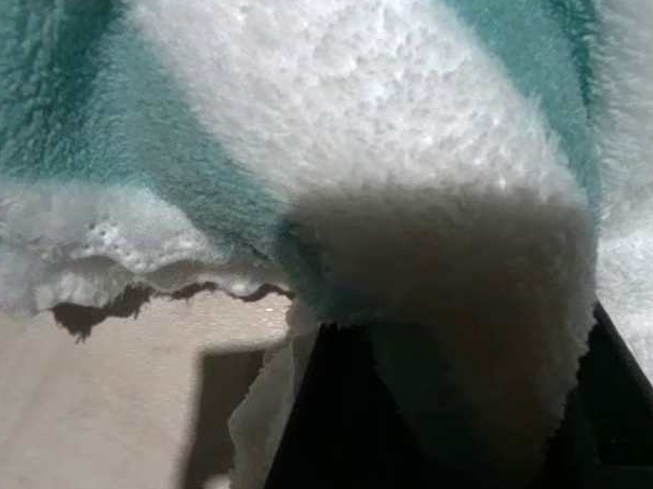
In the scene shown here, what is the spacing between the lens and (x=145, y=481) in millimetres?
141

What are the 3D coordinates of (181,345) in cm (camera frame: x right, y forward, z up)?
(-2.6, 13.1, -1.9)

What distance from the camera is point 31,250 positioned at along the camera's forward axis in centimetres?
11.4

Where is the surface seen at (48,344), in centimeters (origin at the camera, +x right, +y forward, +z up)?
(-5.1, 13.3, -1.9)

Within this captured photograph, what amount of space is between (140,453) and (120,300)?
0.03 metres

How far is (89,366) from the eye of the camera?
13.4 centimetres

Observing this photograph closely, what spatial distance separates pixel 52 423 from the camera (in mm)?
138

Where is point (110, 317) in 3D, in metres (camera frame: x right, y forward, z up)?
(-0.039, 0.133, -0.014)

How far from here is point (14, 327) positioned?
134 mm

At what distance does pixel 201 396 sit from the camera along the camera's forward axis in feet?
0.43

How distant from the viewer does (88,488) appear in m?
0.14

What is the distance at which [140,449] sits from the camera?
0.457 feet

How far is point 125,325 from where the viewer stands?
13.2 centimetres
